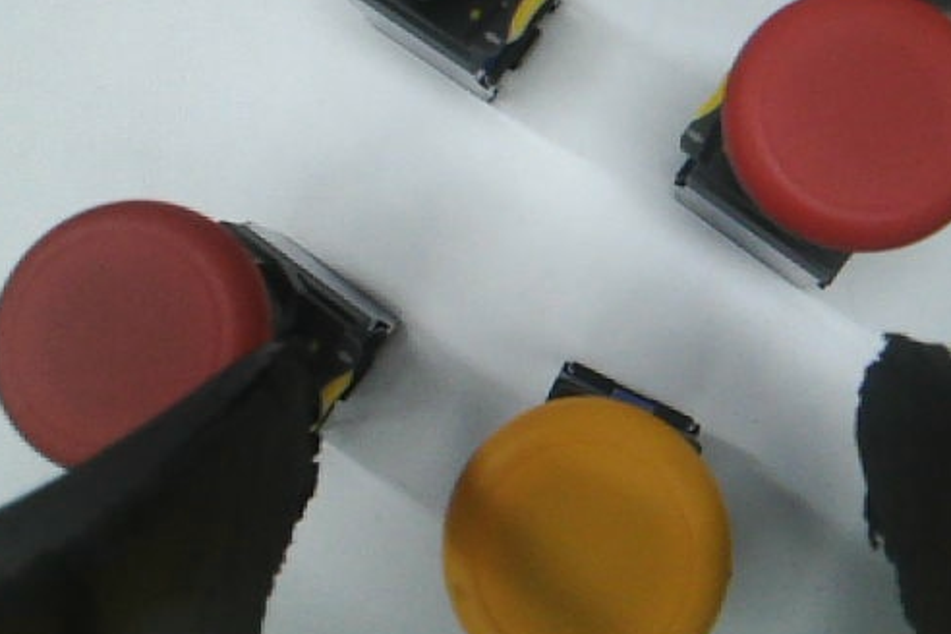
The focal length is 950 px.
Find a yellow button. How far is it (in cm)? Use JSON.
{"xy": [588, 557], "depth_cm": 12.4}
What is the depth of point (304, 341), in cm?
16.7
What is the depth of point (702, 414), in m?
0.20
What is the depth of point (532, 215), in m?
0.21
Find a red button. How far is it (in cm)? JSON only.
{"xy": [859, 122], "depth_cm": 13.3}
